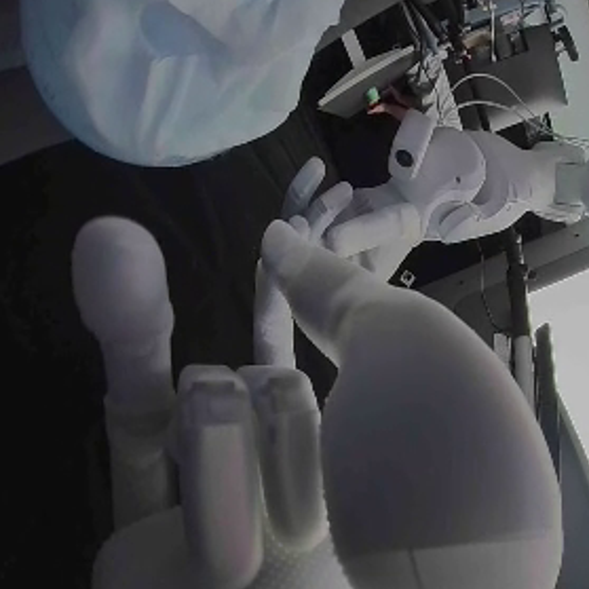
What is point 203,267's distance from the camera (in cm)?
89.2

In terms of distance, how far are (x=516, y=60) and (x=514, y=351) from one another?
120.8 centimetres

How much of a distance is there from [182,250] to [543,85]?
1581 millimetres

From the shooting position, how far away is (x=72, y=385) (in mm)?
466

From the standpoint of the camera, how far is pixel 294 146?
1.891 metres

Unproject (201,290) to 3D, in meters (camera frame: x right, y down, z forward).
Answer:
(-0.287, -0.014, 0.861)

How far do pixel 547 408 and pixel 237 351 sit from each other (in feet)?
2.844

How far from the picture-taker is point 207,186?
3.283 ft

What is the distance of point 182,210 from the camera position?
2.837ft

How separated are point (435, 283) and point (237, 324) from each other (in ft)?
9.042

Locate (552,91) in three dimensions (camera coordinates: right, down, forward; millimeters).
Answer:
(1110, -785, 837)

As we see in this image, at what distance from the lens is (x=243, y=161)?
1262mm

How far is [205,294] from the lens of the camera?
872mm

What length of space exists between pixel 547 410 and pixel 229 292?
935 millimetres

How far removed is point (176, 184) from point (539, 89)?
5.026ft

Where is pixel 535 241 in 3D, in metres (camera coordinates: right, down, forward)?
(2.473, -0.525, 2.286)

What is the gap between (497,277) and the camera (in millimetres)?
2432

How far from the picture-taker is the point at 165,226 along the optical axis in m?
0.791
